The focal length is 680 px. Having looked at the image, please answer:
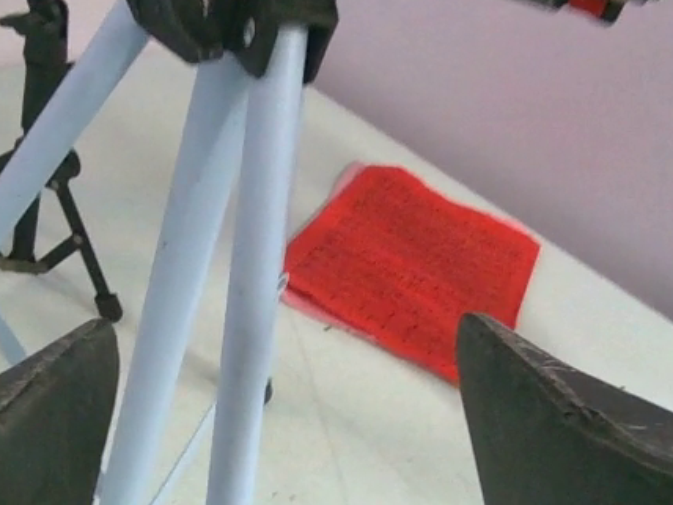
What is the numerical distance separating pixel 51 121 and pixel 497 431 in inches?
6.82

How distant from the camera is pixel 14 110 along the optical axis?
2.043ft

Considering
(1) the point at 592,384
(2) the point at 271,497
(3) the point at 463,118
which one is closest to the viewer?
(1) the point at 592,384

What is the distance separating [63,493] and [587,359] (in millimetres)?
588

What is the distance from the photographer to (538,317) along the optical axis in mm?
653

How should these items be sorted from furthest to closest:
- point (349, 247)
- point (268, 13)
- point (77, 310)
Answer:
point (349, 247) > point (77, 310) > point (268, 13)

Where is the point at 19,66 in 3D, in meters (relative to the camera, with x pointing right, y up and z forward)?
(-0.338, 0.197, 0.694)

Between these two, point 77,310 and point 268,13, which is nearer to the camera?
point 268,13

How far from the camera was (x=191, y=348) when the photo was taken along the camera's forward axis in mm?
468

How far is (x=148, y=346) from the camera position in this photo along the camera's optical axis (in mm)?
239

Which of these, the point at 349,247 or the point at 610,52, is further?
the point at 610,52

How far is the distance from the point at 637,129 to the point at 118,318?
0.579 metres

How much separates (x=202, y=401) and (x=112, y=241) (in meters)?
0.167

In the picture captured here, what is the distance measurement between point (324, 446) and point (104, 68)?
1.002 feet

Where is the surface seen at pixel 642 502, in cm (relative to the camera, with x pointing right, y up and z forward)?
(3.2, -2.6, 7.2)

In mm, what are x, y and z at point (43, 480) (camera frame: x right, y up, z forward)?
(-45, -35, 101)

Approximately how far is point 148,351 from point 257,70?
0.115m

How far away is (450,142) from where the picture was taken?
873mm

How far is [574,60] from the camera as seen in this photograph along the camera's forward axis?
75.9 centimetres

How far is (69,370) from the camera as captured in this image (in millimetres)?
112

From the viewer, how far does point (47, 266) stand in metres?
0.441

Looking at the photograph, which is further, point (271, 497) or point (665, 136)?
point (665, 136)

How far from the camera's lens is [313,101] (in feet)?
2.902
